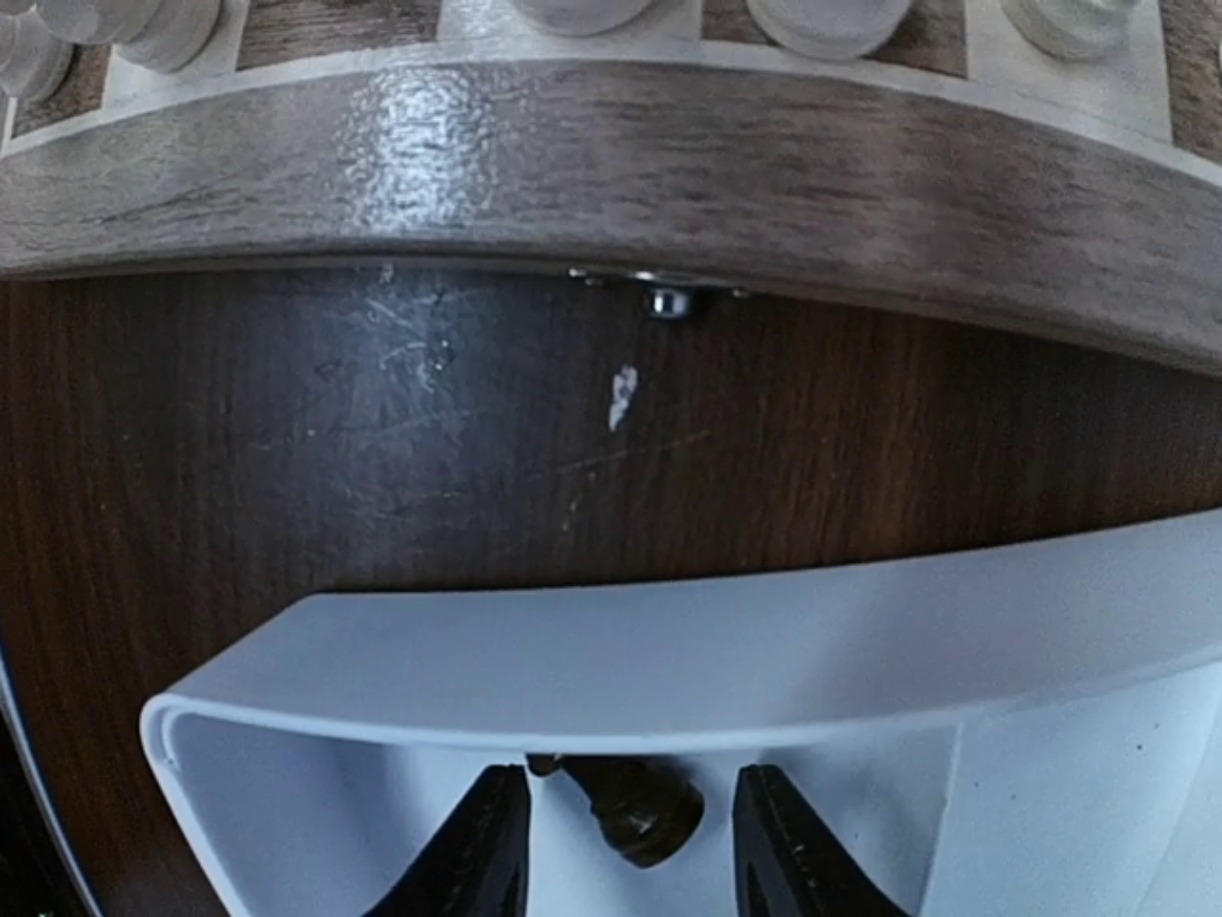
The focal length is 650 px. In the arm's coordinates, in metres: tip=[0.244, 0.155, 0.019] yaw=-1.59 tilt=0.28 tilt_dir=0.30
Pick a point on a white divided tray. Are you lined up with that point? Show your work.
White divided tray: pixel (965, 679)
Spot straight below the gripper: (631, 798)
Offset right in the picture ≈ 0.037 m
Offset up in the picture ≈ 0.036 m
Picture right, in the arm's axes = (cos(yaw), sin(yaw)) = (cos(-1.59), sin(-1.59)) = (-0.019, -1.000)
Picture up, in the arm's axes = (-sin(yaw), cos(yaw)) = (1.000, -0.019)
Move = offset right * picture right + offset up * picture up = 0.037 * (-0.019, -1.000) + 0.036 * (1.000, -0.019) = (0.035, -0.038) m
Target = tip + move = (0.244, 0.155) + (0.035, -0.038) = (0.279, 0.117) m
Distance to move = sqrt(0.035^2 + (-0.038)^2) = 0.052 m
Lined up (within 0.02 m)? 0.052 >= 0.02, so no
